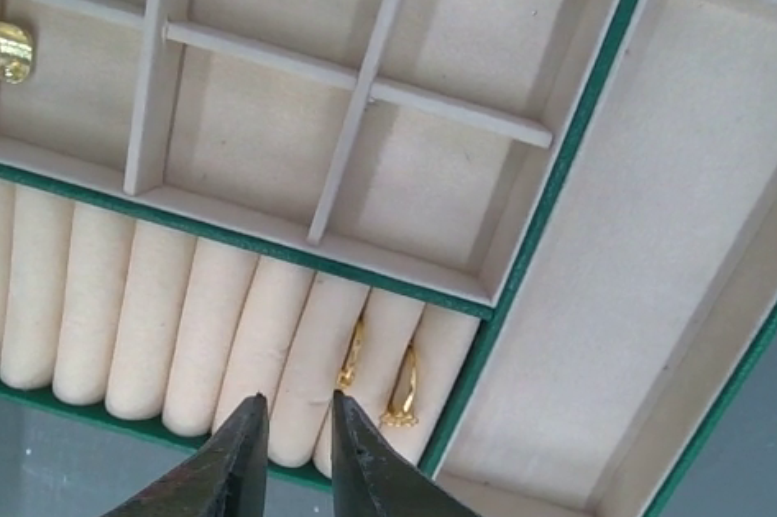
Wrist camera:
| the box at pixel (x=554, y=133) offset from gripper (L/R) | Right 2.3 inches |
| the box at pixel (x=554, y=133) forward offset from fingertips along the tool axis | 1.9 inches |
